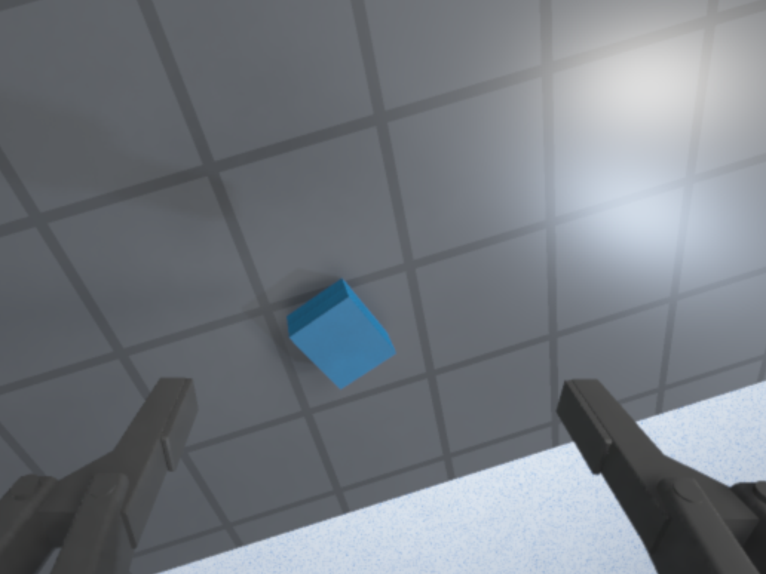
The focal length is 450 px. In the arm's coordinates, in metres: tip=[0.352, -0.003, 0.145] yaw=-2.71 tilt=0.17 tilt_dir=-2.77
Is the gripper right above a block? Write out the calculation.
Block: at (339, 334)
Spot straight below the gripper: (336, 276)
Offset right in the image ≈ -0.001 m
Offset up in the image ≈ -0.017 m
Image right, in the arm's axes = (cos(yaw), sin(yaw)) = (cos(-2.71), sin(-2.71)) = (-0.908, -0.418)
Image up, in the arm's axes = (-sin(yaw), cos(yaw)) = (0.418, -0.908)
Move = offset right · image right + offset up · image up = -0.001 · (-0.908, -0.418) + (-0.017) · (0.418, -0.908) = (-0.006, 0.016) m
New position = tip + move = (0.352, -0.003) + (-0.006, 0.016) = (0.346, 0.013) m
Distance to move = √((-0.006)² + 0.016²) = 0.017 m
Lined up (within 0.02 m)? 0.017 < 0.02, so yes
